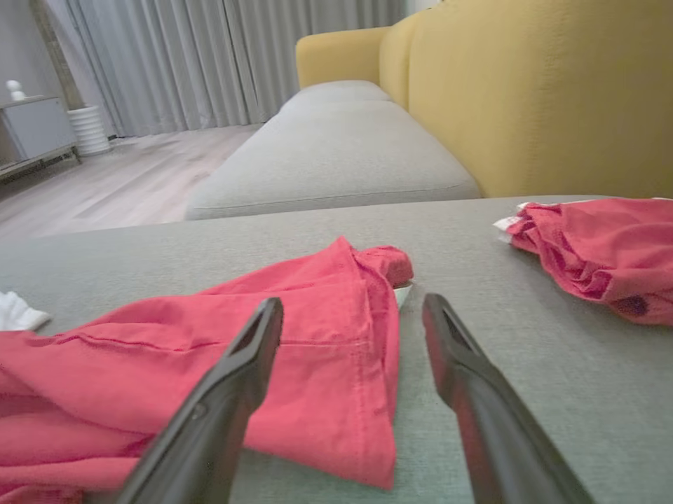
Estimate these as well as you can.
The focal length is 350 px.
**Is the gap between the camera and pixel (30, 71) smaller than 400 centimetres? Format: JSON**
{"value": true}

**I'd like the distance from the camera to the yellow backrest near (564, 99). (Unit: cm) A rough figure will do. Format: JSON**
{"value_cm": 47}

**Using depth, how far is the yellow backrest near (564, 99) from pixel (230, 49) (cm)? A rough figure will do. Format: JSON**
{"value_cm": 349}

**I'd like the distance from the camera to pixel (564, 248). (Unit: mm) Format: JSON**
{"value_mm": 223}

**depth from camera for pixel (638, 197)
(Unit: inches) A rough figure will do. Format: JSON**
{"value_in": 21}

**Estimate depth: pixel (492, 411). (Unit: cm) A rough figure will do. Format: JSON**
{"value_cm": 6}

